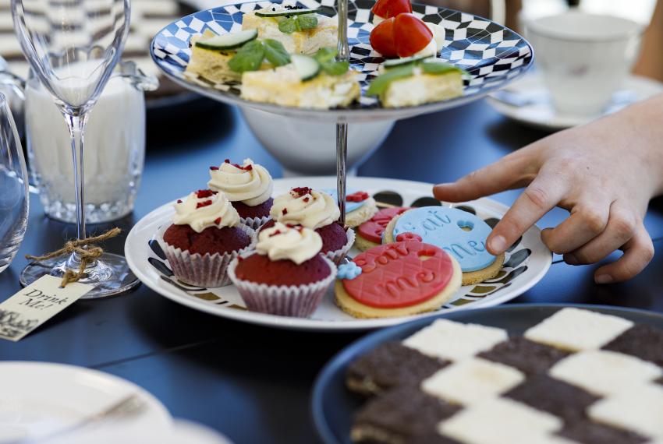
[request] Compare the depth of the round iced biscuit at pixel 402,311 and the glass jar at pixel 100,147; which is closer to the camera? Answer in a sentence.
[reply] The round iced biscuit at pixel 402,311 and the glass jar at pixel 100,147 differ in depth, and the closer of them is the round iced biscuit.
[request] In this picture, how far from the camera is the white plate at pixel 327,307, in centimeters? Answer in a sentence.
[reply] The distance from the camera to the white plate at pixel 327,307 is 81.0 centimeters.
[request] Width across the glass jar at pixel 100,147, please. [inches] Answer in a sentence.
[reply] A gripper closing on the glass jar at pixel 100,147 needs an opening of about 3.7 inches.
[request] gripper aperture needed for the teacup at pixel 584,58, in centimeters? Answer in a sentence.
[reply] The estimated width of the teacup at pixel 584,58 is 8.9 centimeters.
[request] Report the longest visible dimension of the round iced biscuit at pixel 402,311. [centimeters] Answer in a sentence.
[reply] Lengthwise, the round iced biscuit at pixel 402,311 comes in at around 7.3 centimeters.
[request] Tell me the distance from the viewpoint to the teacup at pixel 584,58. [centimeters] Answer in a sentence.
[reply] Along the camera's viewing axis, the teacup at pixel 584,58 is 111.6 centimeters out.
